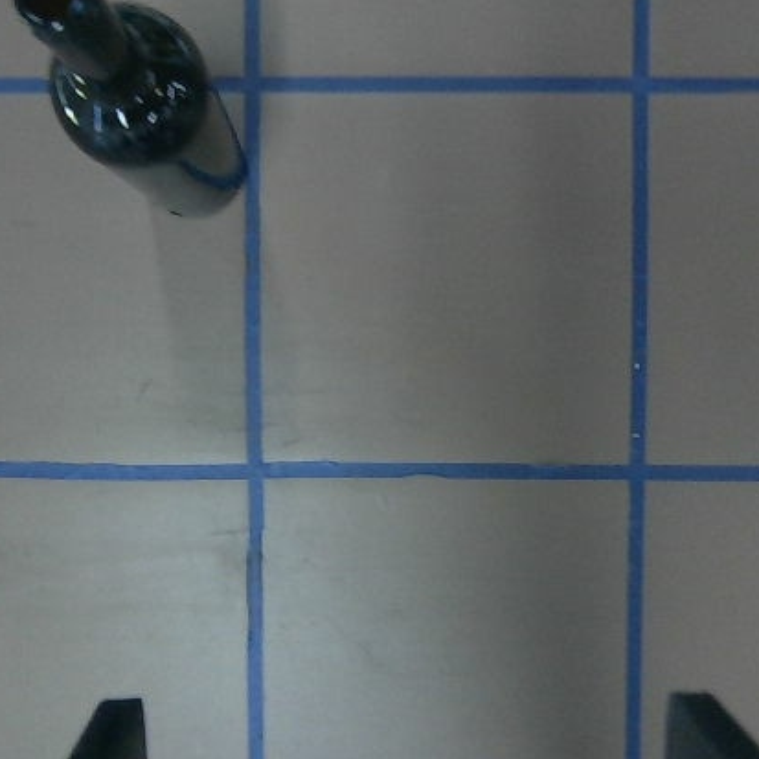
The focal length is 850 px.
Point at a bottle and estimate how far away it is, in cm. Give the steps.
Pixel: (138, 105)
Edge pixels: (57, 115), (199, 51)
Span in pixels = √((199 - 57)² + (115 - 51)²) = 156 px
Actual span ≈ 6.5 cm
Depth = focal length × actual span / span in pixels = 850 × 6.5 / 156 = 35.4 cm
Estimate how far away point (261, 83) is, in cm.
50.5
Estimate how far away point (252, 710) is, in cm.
51.8
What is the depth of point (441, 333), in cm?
50.8
